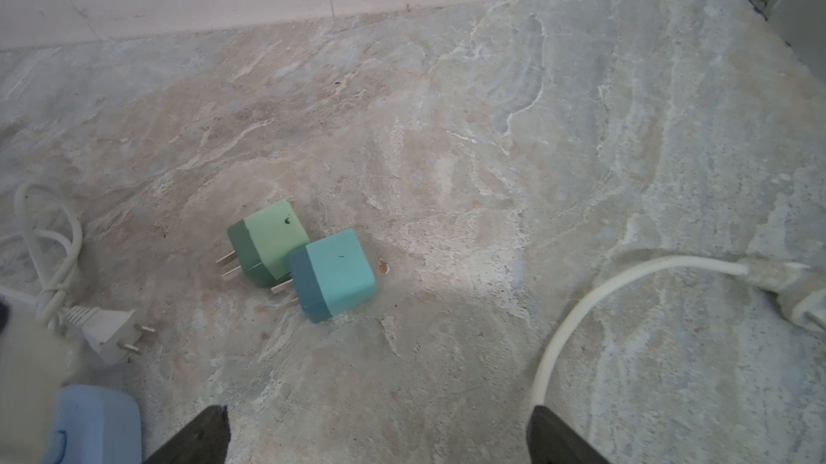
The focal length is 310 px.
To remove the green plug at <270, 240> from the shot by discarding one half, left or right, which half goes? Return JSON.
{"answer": "left"}
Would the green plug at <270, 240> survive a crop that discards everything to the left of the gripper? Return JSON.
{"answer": "no"}
